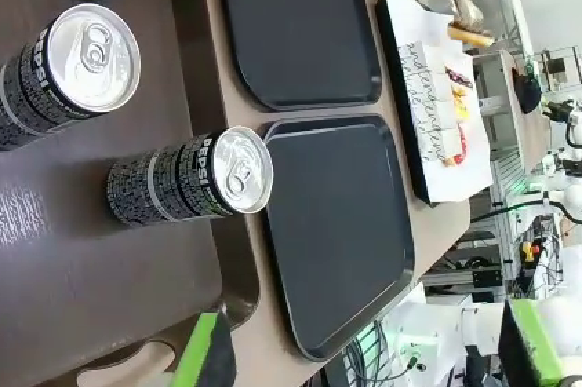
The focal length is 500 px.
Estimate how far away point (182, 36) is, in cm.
41.4
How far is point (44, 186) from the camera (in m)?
0.290
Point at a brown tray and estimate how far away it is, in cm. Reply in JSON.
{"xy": [28, 291], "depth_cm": 26.6}
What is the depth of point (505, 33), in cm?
346.7
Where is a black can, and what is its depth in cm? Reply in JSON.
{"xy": [217, 174], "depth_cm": 26.6}
